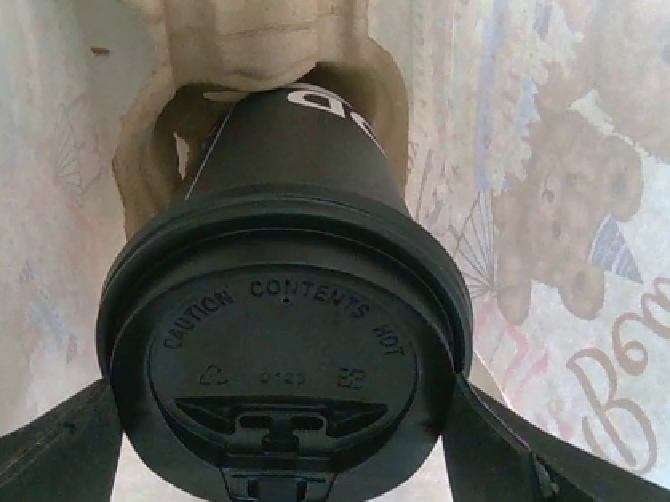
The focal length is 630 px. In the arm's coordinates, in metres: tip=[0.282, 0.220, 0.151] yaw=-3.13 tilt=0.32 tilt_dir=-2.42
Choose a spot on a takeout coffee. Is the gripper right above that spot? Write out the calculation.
Takeout coffee: at (287, 366)
Where the gripper would land: (281, 381)
Gap right in the picture ≈ -0.003 m
Gap up in the picture ≈ 0.019 m
Picture right, in the arm's axes = (cos(yaw), sin(yaw)) = (cos(-3.13), sin(-3.13)) = (-1.000, -0.012)
Picture up, in the arm's axes = (-sin(yaw), cos(yaw)) = (0.012, -1.000)
Move = gap right × picture right + gap up × picture up = -0.003 × (-1.000, -0.012) + 0.019 × (0.012, -1.000) = (0.003, -0.019) m
New position = tip + move = (0.282, 0.220) + (0.003, -0.019) = (0.285, 0.201) m
Length of the move = √(0.003² + (-0.019)²) = 0.019 m
Lined up (within 0.02 m)? 0.019 < 0.02, so yes
